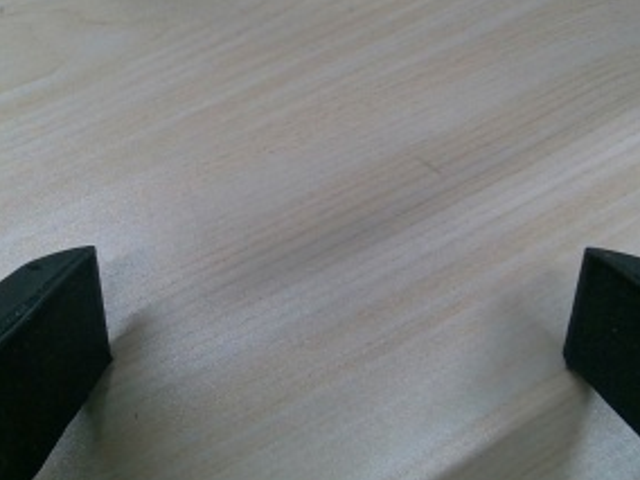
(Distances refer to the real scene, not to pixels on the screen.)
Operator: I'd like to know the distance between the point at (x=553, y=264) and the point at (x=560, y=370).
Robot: Approximately 2.3 cm.
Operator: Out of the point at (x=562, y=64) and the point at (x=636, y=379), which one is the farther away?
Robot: The point at (x=562, y=64).
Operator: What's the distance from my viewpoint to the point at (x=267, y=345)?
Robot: Approximately 9.9 cm.
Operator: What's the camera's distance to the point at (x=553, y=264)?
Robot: Approximately 11.0 cm.
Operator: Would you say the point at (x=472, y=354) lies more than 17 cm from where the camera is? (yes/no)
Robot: No.
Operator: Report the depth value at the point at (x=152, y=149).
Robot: Approximately 11.9 cm.
